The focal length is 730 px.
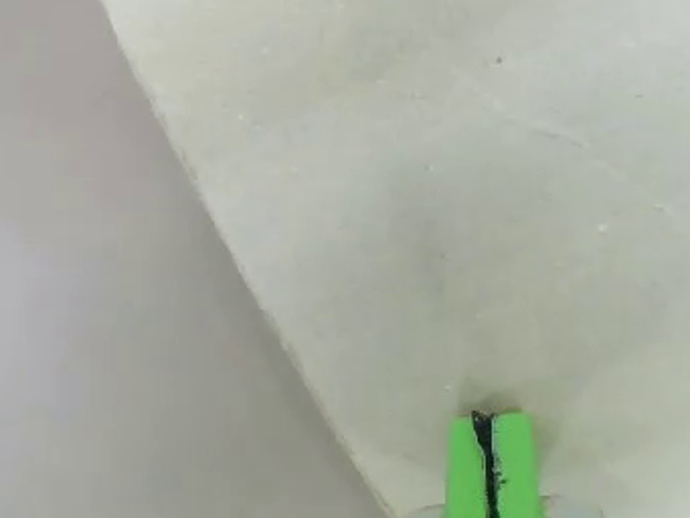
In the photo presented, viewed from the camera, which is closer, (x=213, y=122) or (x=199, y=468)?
(x=213, y=122)

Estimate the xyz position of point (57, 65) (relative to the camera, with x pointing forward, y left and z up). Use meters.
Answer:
(0.254, 0.109, 0.071)

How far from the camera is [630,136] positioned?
0.128m

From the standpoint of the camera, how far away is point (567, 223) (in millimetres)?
134

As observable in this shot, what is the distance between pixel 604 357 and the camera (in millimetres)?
140

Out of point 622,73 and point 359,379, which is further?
point 359,379

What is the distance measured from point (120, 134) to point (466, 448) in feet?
0.592

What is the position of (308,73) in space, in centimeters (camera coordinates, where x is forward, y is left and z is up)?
(13.6, 0.7, 3.5)

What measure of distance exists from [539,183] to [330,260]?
44mm

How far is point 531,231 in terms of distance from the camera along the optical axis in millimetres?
136

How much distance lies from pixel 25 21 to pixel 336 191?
0.590 feet

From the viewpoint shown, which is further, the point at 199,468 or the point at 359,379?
the point at 199,468

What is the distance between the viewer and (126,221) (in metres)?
0.268

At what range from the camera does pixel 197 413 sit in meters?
0.289

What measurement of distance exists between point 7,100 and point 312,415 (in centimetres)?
17.2

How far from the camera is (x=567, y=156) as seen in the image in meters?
0.130

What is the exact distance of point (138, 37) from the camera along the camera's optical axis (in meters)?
0.143

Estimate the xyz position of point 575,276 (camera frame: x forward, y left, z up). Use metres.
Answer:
(0.137, -0.044, -0.003)

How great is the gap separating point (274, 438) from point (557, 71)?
203mm

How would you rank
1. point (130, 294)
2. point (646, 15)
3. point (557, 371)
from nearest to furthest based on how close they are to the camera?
point (646, 15)
point (557, 371)
point (130, 294)

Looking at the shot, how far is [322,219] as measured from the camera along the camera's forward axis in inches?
5.72

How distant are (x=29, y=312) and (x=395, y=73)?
221mm

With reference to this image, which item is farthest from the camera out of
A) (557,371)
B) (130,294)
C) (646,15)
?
(130,294)
